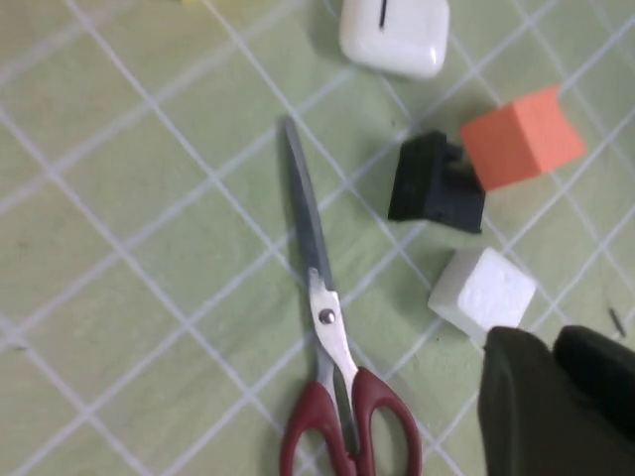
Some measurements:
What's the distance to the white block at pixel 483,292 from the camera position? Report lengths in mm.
Somewhere near 261 mm.
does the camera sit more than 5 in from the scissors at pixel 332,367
Yes
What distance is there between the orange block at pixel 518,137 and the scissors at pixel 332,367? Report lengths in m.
Roughly 0.123 m.
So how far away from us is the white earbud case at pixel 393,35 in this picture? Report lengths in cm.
About 26.6 cm from the camera.
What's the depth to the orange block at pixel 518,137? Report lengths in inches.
Somewhere near 9.7 in.
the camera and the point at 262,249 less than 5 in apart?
No
